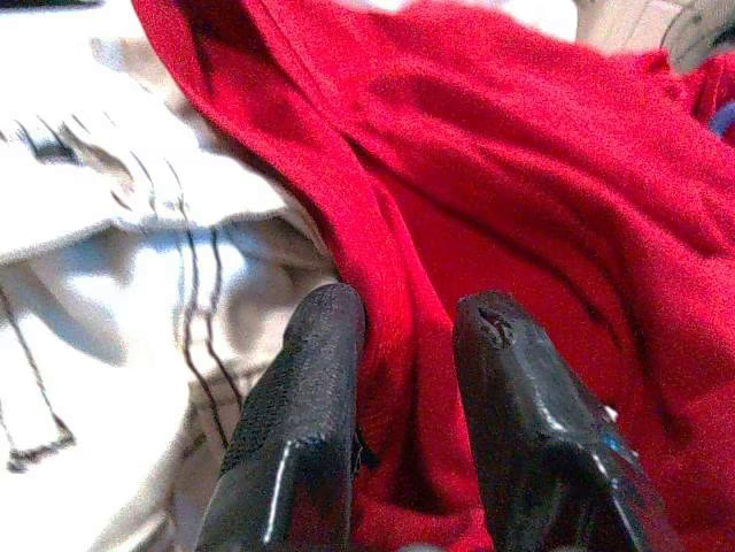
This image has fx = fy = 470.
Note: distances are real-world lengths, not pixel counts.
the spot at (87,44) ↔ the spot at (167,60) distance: 2.3 inches
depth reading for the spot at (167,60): 5.0 inches
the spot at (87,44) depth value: 6.4 inches
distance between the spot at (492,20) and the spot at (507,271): 4.2 inches
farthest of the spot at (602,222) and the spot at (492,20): The spot at (492,20)
